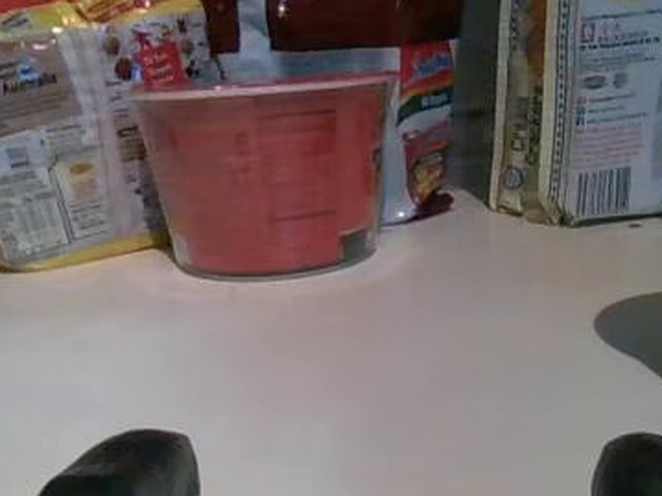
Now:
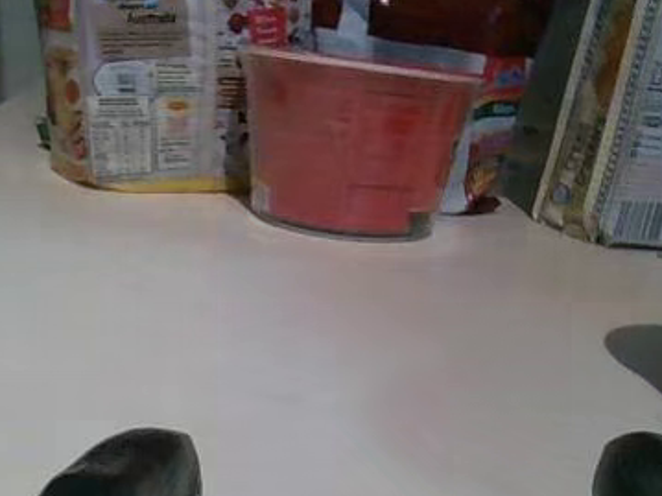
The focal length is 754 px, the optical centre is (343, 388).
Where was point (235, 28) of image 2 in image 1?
[123, 75]
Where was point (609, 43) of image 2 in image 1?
[531, 6]
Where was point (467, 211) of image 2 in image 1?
[416, 215]
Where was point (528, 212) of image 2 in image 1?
[485, 203]
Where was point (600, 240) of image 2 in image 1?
[563, 221]
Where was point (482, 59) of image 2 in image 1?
[396, 53]
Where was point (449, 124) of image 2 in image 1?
[363, 133]
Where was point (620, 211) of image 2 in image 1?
[578, 185]
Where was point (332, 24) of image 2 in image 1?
[234, 48]
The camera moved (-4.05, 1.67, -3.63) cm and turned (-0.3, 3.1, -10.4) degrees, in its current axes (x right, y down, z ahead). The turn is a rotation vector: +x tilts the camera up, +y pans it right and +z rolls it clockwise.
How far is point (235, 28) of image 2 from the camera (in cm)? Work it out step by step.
Same point in image 1: (123, 75)
Lens distortion: small
Corrected for the turn = (123, 75) rotated by (0.3, -3.1, 10.4) degrees = (140, 27)
Parallax in x = 140 − 235 = -95 px
Pixels from centre = 140 − 343 = -203 px
Depth = (focal length × move right − pixels from centre × move ahead) / parallax = (754 × (-4.05) − (-203) × (-3.63)) / (-95) = (-3053.7 − 736.89) / (-95) = -3790.59 / (-95) = 39.9 cm
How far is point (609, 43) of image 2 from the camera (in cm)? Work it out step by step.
Same point in image 1: (531, 6)
Lens distortion: small
Corrected for the turn = (531, 6) rotated by (0.3, -3.1, 10.4) degrees = (554, 43)
Parallax in x = 554 − 609 = -55 px
Pixels from centre = 554 − 343 = 211 px
Depth = (focal length × move right − pixels from centre × move ahead) / parallax = (754 × (-4.05) − 211 × (-3.63)) / (-55) = (-3053.7 − (-765.93)) / (-55) = -2287.77 / (-55) = 41.6 cm
